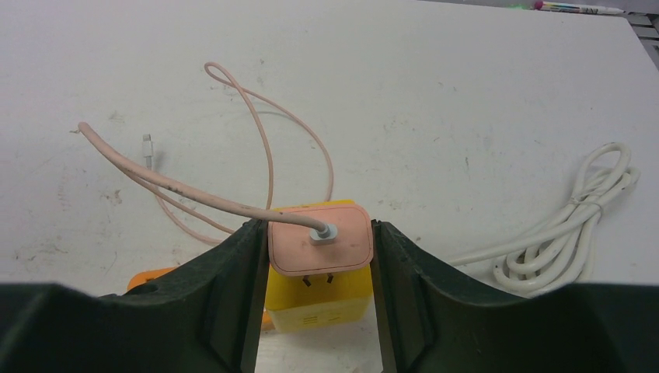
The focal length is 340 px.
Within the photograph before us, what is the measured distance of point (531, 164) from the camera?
13.05 inches

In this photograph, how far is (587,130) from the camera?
358mm

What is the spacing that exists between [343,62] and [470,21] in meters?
0.20

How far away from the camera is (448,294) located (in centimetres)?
6.7

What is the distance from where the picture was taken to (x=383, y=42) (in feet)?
1.39

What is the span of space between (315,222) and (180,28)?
16.11 inches

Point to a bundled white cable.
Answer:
[575, 225]

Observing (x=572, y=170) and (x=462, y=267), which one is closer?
(x=462, y=267)

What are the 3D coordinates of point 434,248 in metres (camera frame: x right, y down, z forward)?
(0.090, 0.052, 0.283)

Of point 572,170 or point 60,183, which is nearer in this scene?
point 60,183

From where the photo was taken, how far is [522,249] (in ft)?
0.85

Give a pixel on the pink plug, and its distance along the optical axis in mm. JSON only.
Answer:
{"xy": [319, 250], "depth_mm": 135}

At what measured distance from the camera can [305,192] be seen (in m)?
0.31

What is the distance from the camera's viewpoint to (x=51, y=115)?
0.34 metres

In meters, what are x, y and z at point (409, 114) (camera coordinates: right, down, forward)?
(0.089, -0.076, 0.360)

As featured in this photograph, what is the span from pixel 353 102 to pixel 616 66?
338mm

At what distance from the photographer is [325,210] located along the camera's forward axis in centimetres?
14.1

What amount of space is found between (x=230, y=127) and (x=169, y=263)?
5.74 inches

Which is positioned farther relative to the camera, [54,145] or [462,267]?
[54,145]
